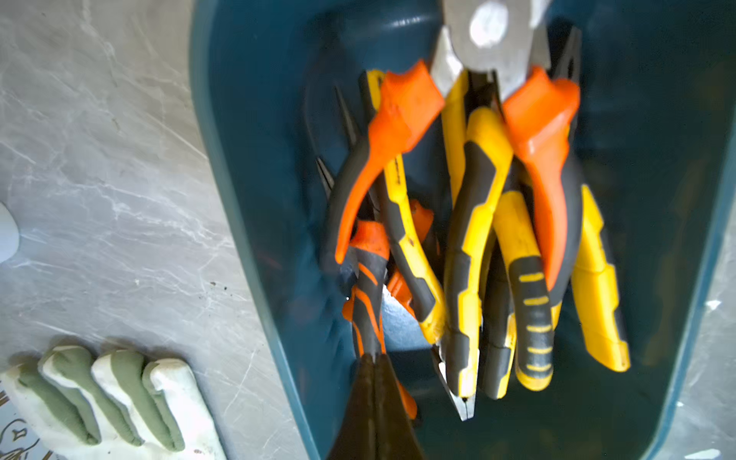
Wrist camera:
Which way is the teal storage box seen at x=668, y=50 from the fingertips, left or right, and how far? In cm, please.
10.3cm right
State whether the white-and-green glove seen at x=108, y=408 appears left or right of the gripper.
left
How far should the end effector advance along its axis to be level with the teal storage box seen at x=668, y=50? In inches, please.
1.7in
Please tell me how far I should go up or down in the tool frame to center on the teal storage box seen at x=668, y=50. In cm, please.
9.8cm up
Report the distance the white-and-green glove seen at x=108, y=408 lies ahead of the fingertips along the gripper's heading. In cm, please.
5.2cm
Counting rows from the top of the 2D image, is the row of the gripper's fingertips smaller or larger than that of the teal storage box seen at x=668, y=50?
larger
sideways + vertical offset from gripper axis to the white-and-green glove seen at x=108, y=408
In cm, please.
19.8cm left, 11.6cm down
